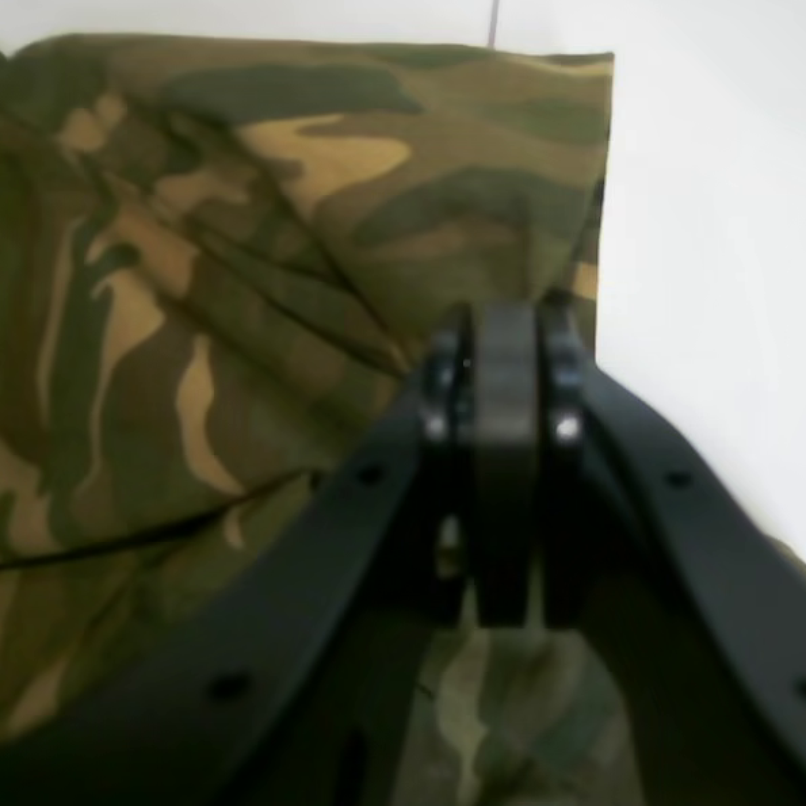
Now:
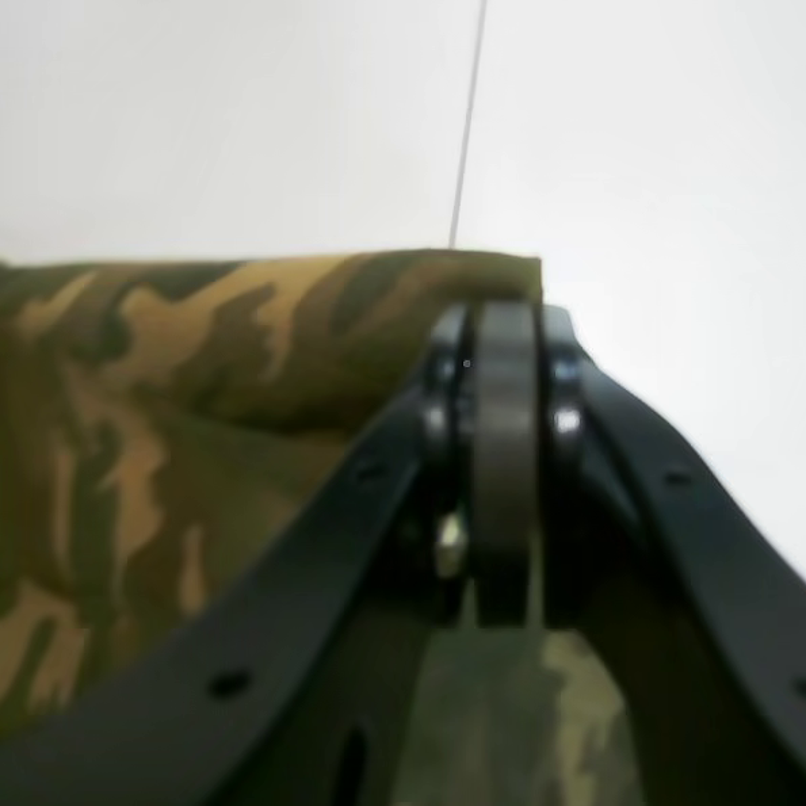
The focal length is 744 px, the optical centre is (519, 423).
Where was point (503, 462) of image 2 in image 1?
moved
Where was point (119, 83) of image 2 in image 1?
out of view
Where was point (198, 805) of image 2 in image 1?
on the gripper
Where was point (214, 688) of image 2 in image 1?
on the gripper
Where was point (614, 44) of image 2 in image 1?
out of view
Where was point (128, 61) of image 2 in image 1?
out of view
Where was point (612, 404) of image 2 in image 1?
on the gripper
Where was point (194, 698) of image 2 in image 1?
on the gripper
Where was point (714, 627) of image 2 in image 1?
on the gripper
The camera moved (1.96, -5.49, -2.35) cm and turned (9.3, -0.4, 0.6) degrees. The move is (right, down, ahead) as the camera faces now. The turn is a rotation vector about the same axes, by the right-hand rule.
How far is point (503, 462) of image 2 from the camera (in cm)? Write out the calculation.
Match in image 1: it moved, so can't triangulate
Estimated depth ≈ 9.2 cm
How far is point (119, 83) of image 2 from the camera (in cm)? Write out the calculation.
Match in image 1: out of view, so can't triangulate
Estimated depth ≈ 24.1 cm
